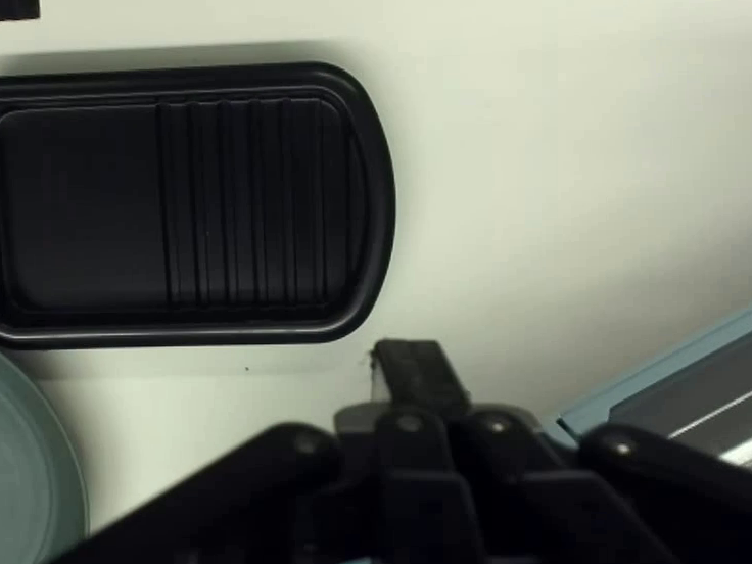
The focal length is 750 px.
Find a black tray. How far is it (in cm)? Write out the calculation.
Position in the image: (166, 199)
Edges: (160, 71), (168, 344)
Apparent span = √((168 − 160)² + (344 − 71)²) = 273 px
Actual span ≈ 16.0 cm
Distance from the camera = focal length × actual span ÷ apparent span = 750 × 16.0 ÷ 273 = 44.0 cm
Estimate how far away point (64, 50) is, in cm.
44.4
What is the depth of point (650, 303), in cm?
45.1
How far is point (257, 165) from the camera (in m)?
0.448
